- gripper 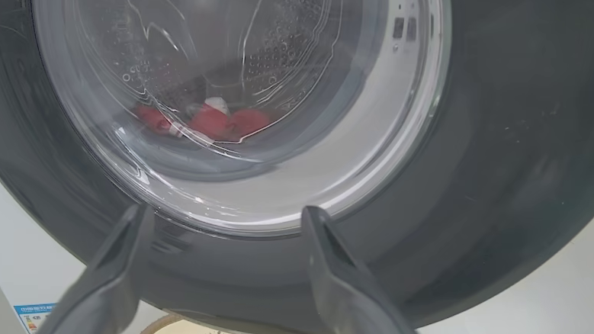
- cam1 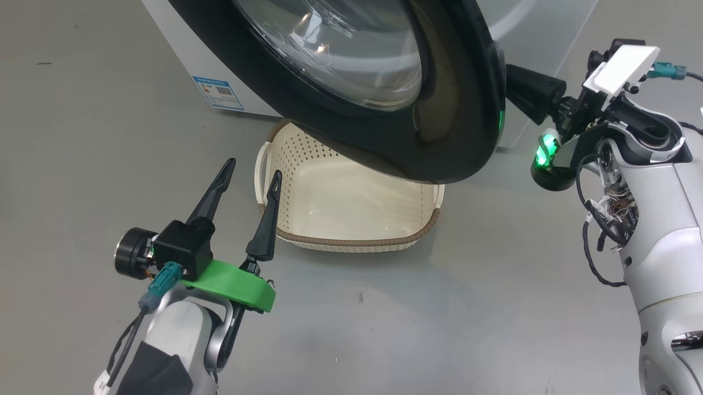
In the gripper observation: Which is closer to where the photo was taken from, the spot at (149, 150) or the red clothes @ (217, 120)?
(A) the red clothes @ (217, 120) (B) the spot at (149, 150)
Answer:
B
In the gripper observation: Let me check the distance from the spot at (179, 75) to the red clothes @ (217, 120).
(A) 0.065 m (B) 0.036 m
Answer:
A
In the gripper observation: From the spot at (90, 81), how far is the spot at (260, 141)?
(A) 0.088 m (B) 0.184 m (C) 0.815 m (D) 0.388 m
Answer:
B
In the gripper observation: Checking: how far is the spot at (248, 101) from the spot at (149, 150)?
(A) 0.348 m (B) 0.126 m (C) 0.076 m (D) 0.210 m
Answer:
B
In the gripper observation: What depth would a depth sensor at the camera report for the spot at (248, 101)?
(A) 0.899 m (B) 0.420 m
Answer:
B
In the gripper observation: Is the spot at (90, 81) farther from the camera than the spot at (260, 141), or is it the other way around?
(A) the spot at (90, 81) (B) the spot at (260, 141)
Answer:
B
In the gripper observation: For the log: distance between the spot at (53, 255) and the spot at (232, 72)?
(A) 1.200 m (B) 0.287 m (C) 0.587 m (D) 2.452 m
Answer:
B
